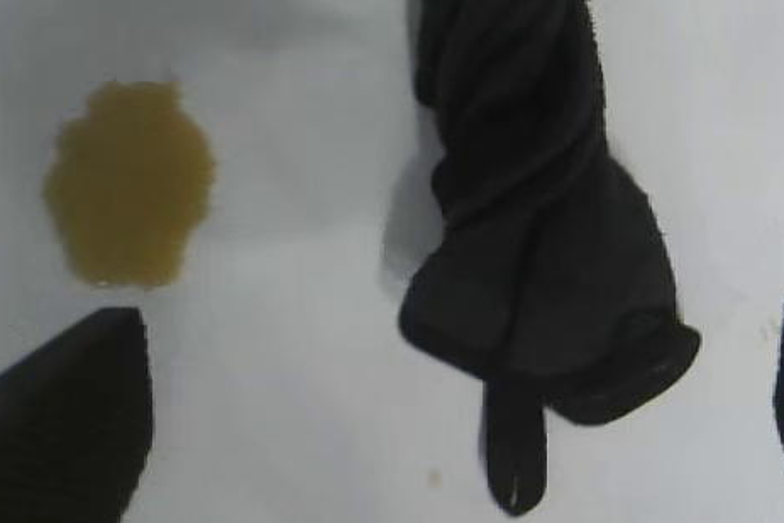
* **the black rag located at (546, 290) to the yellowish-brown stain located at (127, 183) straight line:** 12.2 centimetres
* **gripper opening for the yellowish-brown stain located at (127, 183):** 4.7 centimetres
